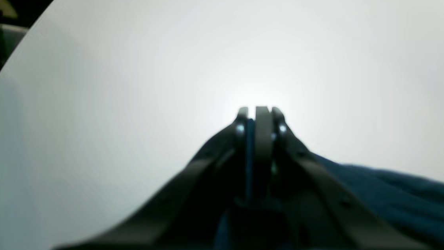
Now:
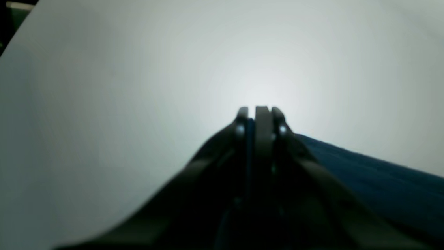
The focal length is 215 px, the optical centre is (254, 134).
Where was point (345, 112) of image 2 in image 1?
[319, 139]
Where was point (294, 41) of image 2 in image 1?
[271, 72]
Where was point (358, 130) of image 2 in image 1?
[331, 157]
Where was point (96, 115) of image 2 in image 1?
[79, 147]
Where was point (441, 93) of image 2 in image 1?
[408, 119]
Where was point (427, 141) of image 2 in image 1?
[396, 166]
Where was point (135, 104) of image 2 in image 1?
[117, 135]
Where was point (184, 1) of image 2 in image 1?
[168, 34]
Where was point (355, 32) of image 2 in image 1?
[328, 62]
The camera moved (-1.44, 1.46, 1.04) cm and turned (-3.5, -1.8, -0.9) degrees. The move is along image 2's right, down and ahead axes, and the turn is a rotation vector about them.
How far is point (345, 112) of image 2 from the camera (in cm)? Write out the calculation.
In image 1: (319, 139)
Lens distortion: small
Without the rotation = (319, 139) rotated by (3.5, 1.8, 0.9) degrees = (326, 127)
Disparity in x = 326 − 345 = -19 px
Pixels from centre = 326 − 254 = 72 px
Depth = (focal length × move right − pixels from centre × move ahead) ÷ disparity = (215 × (-1.44) − 72 × 1.04) ÷ (-19) = (-309.6 − 74.88) ÷ (-19) = -384.48 ÷ (-19) = 20.2 cm
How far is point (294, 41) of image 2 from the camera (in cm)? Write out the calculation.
In image 1: (271, 72)
Lens distortion: small
Without the rotation = (271, 72) rotated by (3.5, 1.8, 0.9) degrees = (279, 58)
Disparity in y = 58 − 41 = 17 px
Pixels from centre = 58 − 134 = -76 px
Depth = (focal length × move down − pixels from centre × move ahead) ÷ disparity = (215 × 1.46 − (-76) × 1.04) ÷ 17 = (313.9 − (-79.04)) ÷ 17 = 392.94 ÷ 17 = 23.1 cm
